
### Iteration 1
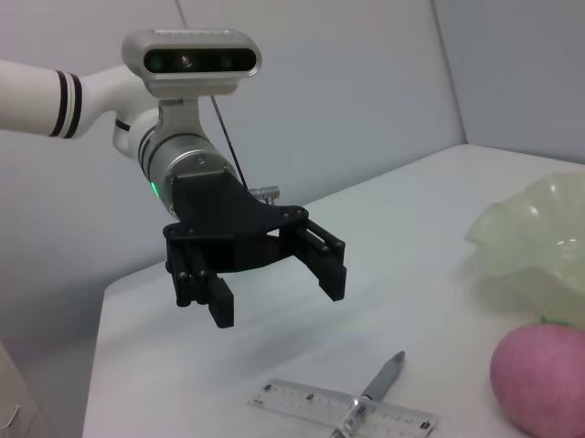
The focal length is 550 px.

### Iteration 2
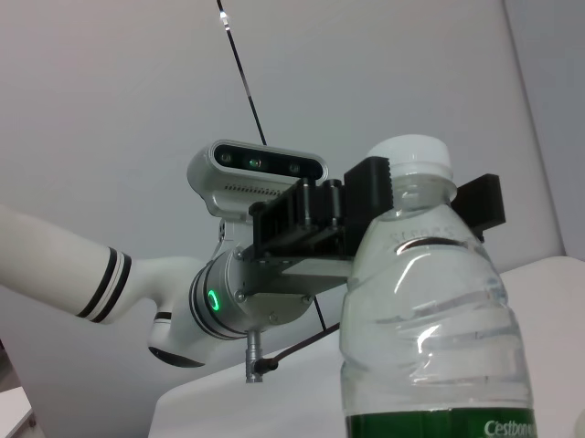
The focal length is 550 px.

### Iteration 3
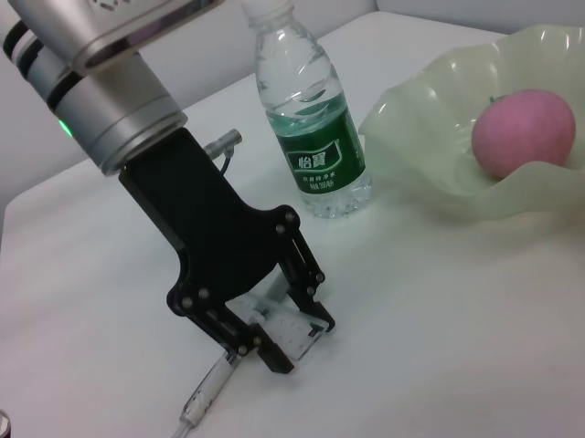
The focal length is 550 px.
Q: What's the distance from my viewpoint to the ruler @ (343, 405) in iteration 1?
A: roughly 38.9 cm
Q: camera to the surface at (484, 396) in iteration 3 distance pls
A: roughly 27.8 cm
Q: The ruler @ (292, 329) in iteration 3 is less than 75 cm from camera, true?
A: yes
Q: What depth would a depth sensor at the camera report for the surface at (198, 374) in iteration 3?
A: roughly 36.0 cm
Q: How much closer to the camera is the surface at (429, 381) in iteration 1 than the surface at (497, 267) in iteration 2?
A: 41.4 cm
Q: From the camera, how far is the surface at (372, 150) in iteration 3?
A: roughly 41.1 cm
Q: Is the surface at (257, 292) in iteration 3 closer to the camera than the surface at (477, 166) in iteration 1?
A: yes
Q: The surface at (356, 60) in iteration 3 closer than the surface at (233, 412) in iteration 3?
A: no
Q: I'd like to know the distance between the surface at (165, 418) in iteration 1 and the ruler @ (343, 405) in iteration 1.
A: roughly 14.8 cm
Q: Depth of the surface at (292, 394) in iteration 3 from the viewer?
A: roughly 32.0 cm
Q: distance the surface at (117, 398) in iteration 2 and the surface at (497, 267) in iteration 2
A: roughly 55.9 cm
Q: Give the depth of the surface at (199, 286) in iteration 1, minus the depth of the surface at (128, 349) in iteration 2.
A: -43.5 cm
